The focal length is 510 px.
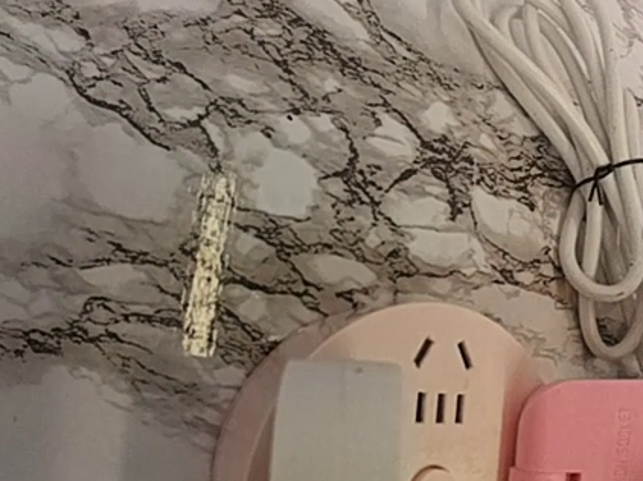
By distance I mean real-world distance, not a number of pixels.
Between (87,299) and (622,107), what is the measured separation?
20.3cm

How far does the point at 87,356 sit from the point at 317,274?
6.9cm

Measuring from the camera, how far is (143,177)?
135 millimetres

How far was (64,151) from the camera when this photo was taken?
5.01 inches

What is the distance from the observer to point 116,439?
0.387 ft

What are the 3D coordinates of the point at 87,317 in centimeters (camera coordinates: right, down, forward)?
(-6.0, 1.9, 12.2)

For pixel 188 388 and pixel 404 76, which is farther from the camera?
pixel 404 76

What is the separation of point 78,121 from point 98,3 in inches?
1.62

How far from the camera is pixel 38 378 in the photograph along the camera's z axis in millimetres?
113

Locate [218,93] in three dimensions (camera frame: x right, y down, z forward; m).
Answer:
(-0.031, -0.044, 0.149)

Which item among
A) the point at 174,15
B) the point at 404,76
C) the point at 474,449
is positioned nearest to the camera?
the point at 474,449

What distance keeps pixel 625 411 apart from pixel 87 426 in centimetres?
14.1

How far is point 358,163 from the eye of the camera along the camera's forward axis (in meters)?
0.16

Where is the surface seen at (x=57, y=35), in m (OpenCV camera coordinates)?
(-0.078, -0.062, 0.131)

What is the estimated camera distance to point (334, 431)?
73 mm

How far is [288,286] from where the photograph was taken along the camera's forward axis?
0.478 feet

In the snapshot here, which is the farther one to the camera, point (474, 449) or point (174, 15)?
point (174, 15)

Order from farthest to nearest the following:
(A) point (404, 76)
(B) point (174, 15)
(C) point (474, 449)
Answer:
(A) point (404, 76)
(B) point (174, 15)
(C) point (474, 449)

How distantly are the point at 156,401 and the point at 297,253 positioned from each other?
2.27 inches

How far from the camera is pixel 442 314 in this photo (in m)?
0.13

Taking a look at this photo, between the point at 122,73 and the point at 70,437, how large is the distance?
0.10 m

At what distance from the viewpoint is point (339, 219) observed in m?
0.16

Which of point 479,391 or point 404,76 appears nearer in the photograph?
point 479,391
